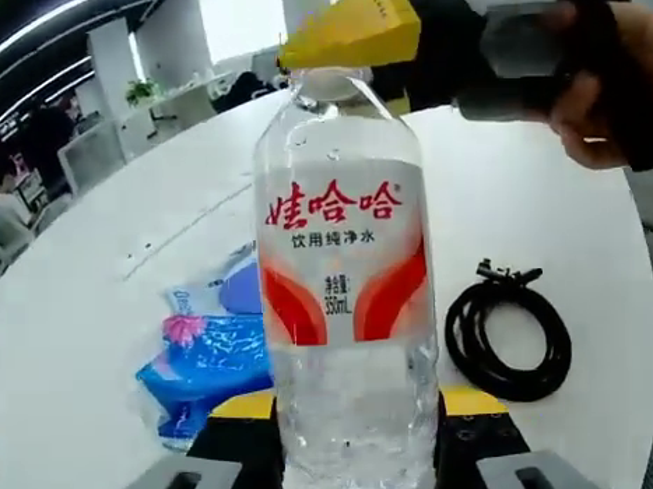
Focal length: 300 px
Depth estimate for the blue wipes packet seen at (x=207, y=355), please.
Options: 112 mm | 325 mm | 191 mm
191 mm
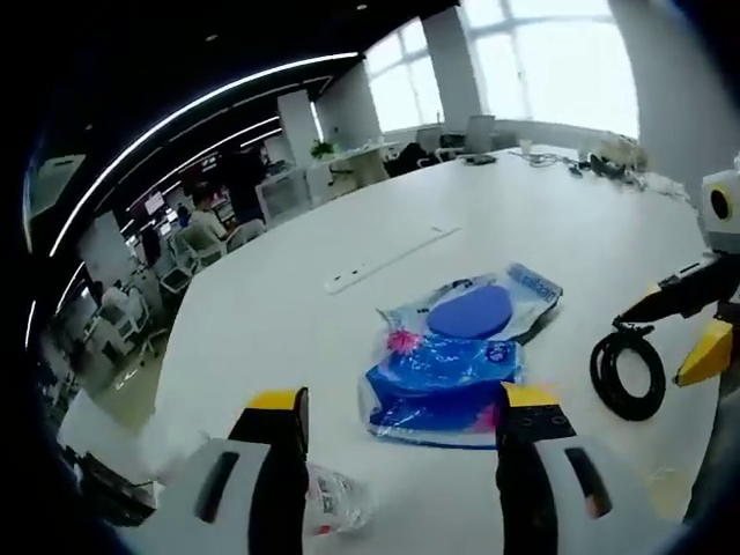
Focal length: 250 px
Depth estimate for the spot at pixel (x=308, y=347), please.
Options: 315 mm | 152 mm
315 mm
